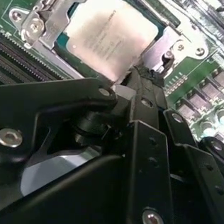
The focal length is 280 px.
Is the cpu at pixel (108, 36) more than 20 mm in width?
Yes.
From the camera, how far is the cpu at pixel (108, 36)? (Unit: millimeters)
157 mm.
